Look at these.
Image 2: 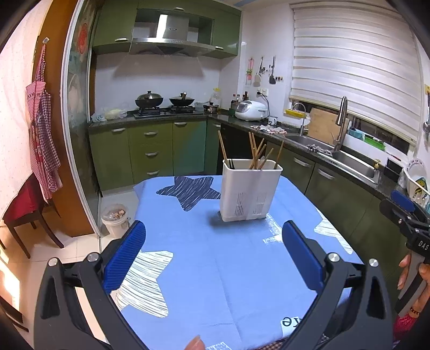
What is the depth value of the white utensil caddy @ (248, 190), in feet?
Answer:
1.3
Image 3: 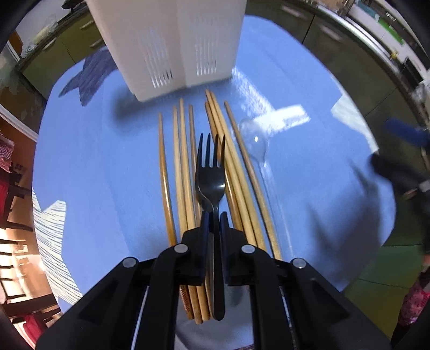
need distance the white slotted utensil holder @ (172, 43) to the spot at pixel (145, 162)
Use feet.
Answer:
0.4
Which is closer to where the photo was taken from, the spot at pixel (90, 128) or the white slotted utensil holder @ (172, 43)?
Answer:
white slotted utensil holder @ (172, 43)
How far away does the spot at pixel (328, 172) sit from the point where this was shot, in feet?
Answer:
0.6
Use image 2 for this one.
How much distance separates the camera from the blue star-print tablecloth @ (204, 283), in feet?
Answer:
0.9
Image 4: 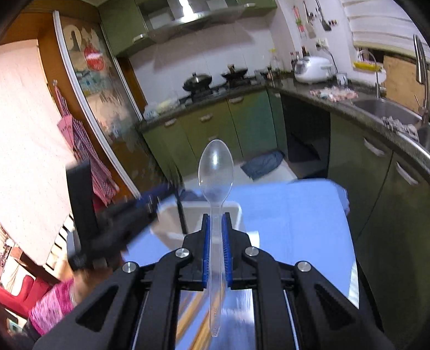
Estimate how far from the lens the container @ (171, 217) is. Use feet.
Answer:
0.9
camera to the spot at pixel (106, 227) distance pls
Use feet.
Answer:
0.5
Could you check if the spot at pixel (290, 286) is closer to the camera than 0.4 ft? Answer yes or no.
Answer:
Yes
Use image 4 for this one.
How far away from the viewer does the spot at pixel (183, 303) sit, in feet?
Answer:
0.9
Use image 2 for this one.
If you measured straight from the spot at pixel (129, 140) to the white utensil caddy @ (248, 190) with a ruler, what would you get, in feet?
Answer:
4.7
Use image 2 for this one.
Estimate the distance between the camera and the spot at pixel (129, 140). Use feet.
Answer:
4.7
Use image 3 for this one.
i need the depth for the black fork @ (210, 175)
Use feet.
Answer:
0.5
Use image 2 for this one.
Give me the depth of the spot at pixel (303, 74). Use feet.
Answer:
4.1
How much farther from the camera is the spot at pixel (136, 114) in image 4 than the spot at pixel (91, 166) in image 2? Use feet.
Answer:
0.9
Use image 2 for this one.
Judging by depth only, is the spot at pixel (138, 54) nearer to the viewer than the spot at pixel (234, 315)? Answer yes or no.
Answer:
No
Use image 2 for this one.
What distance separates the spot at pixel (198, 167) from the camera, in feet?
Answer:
6.7
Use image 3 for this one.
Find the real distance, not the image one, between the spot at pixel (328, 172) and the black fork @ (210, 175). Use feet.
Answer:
0.5
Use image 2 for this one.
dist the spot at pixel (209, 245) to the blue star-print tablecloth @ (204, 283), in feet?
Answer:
0.3
